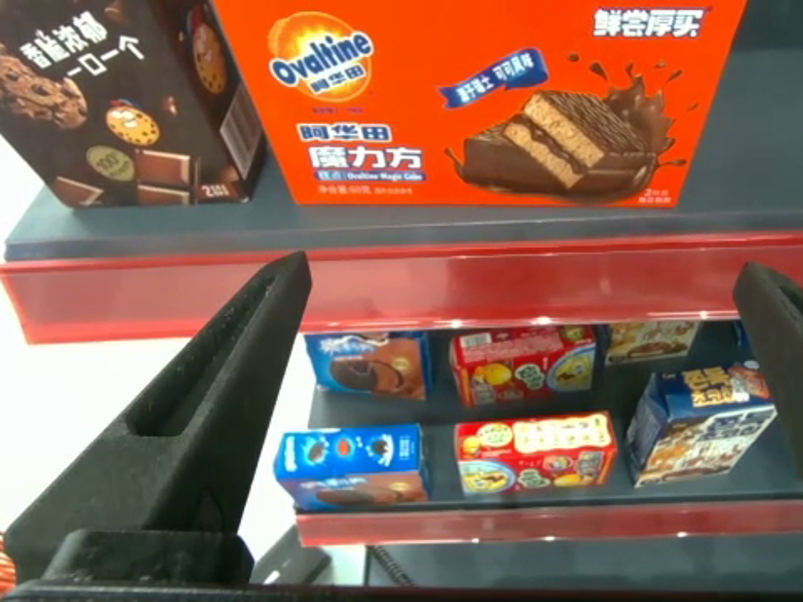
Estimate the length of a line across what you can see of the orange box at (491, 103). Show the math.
True span ≈ 16.3 cm
Edge pixels: (256, 103), (710, 103)
Span in pixels = 710 − 256 = 454 px
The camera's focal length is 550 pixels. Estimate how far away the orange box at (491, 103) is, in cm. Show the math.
Distance from the camera = focal length × true span / span in pixels = 550 × 16.3 / 454 = 19.7 cm
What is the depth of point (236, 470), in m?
0.089
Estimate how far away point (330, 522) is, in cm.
52.5
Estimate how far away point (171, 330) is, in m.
0.245
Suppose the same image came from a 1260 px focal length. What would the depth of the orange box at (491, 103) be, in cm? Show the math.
Distance from the camera = focal length × true span / span in pixels = 1260 × 16.3 / 454 = 45.2 cm
